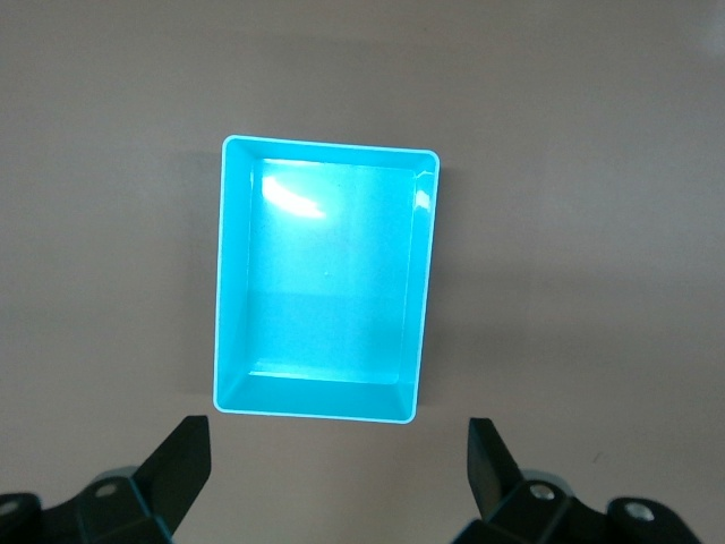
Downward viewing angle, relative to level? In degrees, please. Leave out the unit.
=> 83
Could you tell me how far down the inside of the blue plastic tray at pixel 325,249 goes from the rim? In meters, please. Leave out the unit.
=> 0.096
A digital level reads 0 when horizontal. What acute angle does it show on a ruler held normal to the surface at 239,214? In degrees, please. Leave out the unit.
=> 4
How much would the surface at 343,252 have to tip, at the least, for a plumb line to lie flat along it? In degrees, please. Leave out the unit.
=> 90
